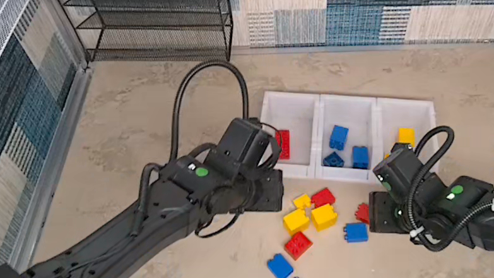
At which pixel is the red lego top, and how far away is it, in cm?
(324, 197), 95.2 cm
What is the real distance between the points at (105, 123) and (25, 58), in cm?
21.7
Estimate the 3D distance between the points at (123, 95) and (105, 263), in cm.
73.4
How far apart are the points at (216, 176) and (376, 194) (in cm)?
30.4
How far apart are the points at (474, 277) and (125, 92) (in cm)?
85.2
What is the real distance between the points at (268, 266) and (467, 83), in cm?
63.5
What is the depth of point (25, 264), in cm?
93.9
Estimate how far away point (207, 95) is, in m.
1.15
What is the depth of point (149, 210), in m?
0.53
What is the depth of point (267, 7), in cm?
117.0
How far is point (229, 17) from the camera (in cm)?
113.8
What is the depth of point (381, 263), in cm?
88.1
